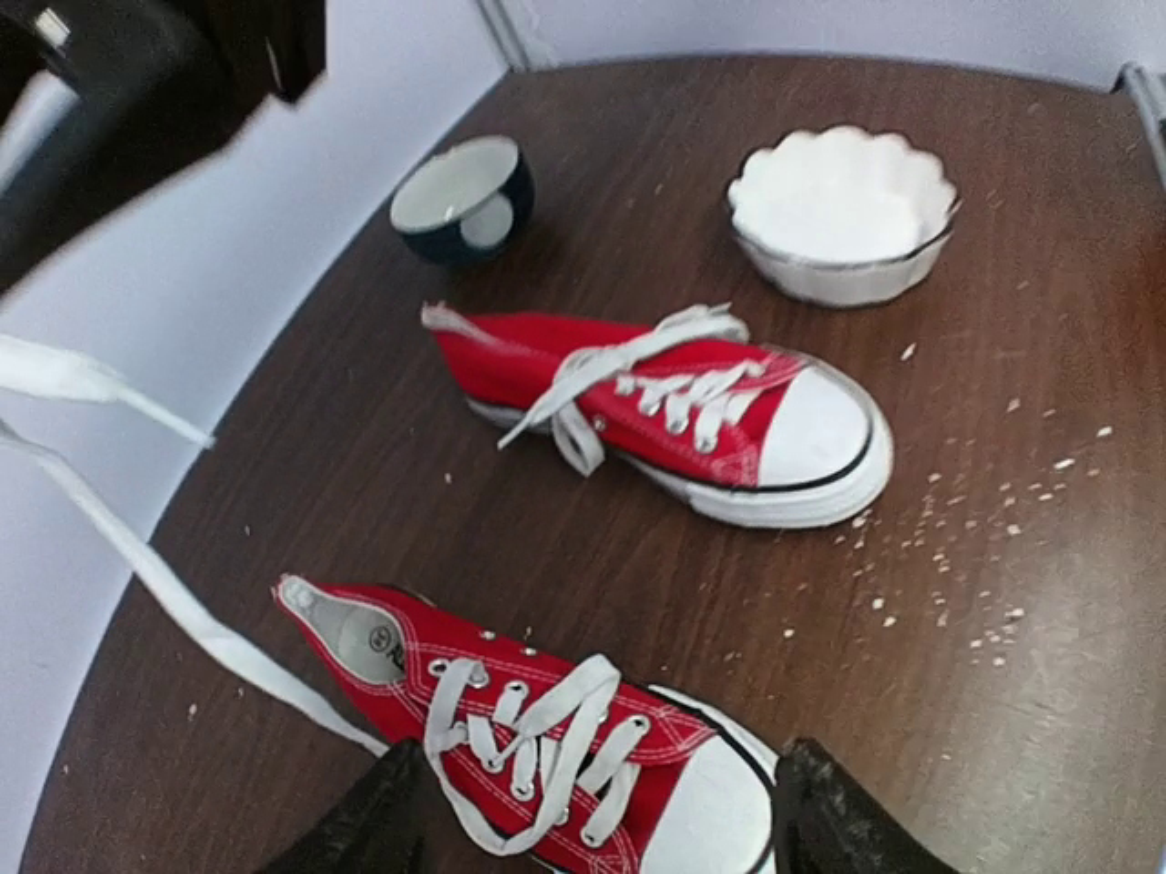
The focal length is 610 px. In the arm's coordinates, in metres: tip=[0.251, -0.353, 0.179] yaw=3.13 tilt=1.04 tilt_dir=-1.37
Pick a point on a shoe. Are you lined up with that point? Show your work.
Shoe: at (758, 436)
Where the gripper would land if lowered vertically: (721, 789)
Error right in the image: about 0.026 m
Error up in the image: about 0.139 m
Image right, in the arm's axes = (cos(yaw), sin(yaw)) = (cos(3.13), sin(3.13)) = (-1.000, 0.012)
Image up, in the arm's axes = (-sin(yaw), cos(yaw)) = (-0.012, -1.000)
Move = error right * image right + error up * image up = 0.026 * (-1.000, 0.012) + 0.139 * (-0.012, -1.000) = (-0.028, -0.139) m
New position = tip + move = (0.251, -0.353) + (-0.028, -0.139) = (0.223, -0.492) m
Length of the move = sqrt((-0.028)^2 + (-0.139)^2) = 0.142 m
Lined up (within 0.02 m)? 0.142 >= 0.02, so no
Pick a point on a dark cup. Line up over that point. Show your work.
Dark cup: at (463, 204)
Where the gripper would land if lowered vertically: (721, 789)
Error right in the image: about -0.144 m
Error up in the image: about 0.367 m
Image right, in the arm's axes = (cos(yaw), sin(yaw)) = (cos(3.13), sin(3.13)) = (-1.000, 0.012)
Image up, in the arm's axes = (-sin(yaw), cos(yaw)) = (-0.012, -1.000)
Move = error right * image right + error up * image up = -0.144 * (-1.000, 0.012) + 0.367 * (-0.012, -1.000) = (0.140, -0.369) m
New position = tip + move = (0.251, -0.353) + (0.140, -0.369) = (0.391, -0.722) m
Length of the move = sqrt(0.140^2 + (-0.369)^2) = 0.395 m
Lined up before the move (within 0.02 m)? 0.395 >= 0.02, so no
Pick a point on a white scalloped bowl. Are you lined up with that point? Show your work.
White scalloped bowl: at (844, 213)
Where the gripper would land if lowered vertically: (721, 789)
Error right in the image: about 0.108 m
Error up in the image: about 0.317 m
Image right, in the arm's axes = (cos(yaw), sin(yaw)) = (cos(3.13), sin(3.13)) = (-1.000, 0.012)
Image up, in the arm's axes = (-sin(yaw), cos(yaw)) = (-0.012, -1.000)
Move = error right * image right + error up * image up = 0.108 * (-1.000, 0.012) + 0.317 * (-0.012, -1.000) = (-0.112, -0.316) m
New position = tip + move = (0.251, -0.353) + (-0.112, -0.316) = (0.139, -0.669) m
Length of the move = sqrt((-0.112)^2 + (-0.316)^2) = 0.335 m
Lined up (within 0.02 m)? 0.335 >= 0.02, so no
